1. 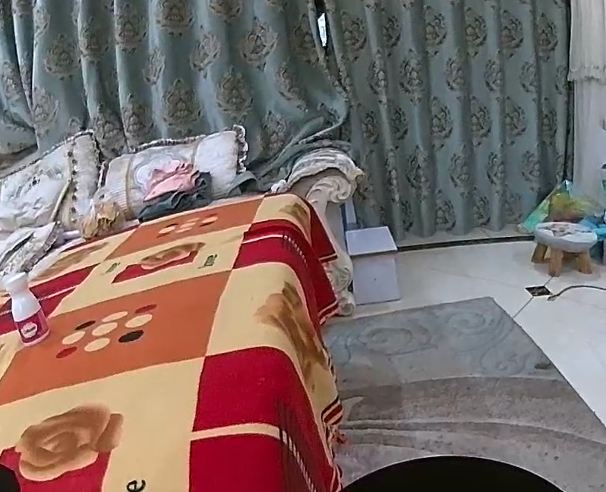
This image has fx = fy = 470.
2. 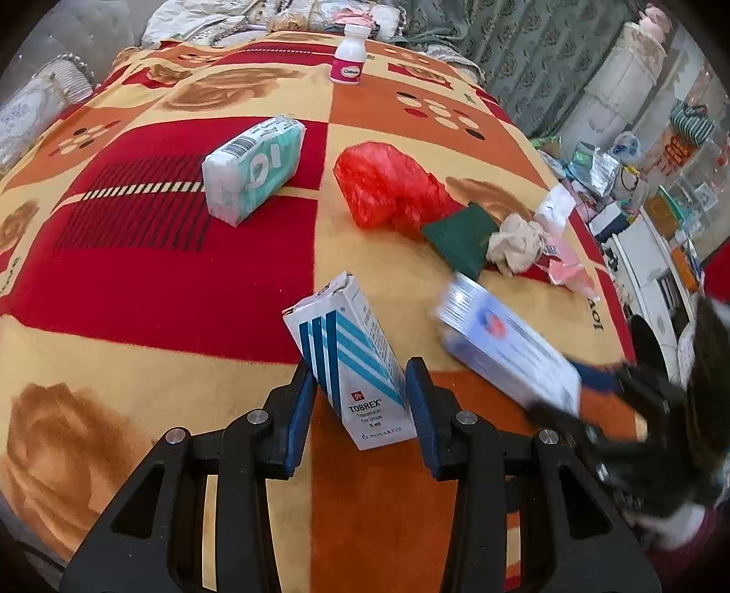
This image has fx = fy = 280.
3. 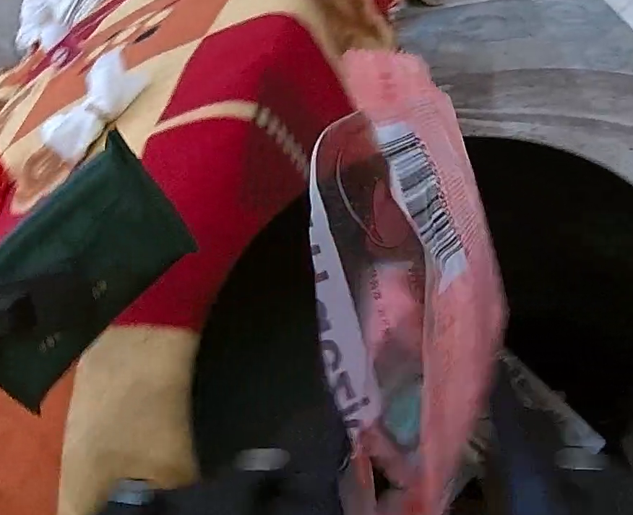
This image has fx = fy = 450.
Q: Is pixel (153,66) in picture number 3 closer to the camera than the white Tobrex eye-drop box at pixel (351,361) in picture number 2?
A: No
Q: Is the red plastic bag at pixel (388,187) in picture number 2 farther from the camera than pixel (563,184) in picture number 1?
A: No
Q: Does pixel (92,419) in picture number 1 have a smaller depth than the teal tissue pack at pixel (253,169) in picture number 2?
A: No
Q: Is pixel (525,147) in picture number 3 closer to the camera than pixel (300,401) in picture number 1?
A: Yes
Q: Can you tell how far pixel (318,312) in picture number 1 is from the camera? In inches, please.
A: 35.7 inches
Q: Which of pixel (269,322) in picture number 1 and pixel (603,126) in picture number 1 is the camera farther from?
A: Pixel (603,126) in picture number 1
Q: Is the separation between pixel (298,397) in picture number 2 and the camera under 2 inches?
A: No
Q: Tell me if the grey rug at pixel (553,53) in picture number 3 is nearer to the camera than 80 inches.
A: Yes
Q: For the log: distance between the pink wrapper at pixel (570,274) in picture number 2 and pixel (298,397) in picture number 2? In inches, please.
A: 9.0 inches
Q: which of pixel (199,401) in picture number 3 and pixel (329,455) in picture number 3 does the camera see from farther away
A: Pixel (199,401) in picture number 3
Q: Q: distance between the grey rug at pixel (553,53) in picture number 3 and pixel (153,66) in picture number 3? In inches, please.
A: 37.0 inches
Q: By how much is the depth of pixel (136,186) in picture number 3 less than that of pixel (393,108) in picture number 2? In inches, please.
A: 7.8 inches
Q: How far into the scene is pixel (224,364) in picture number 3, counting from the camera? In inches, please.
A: 7.1 inches
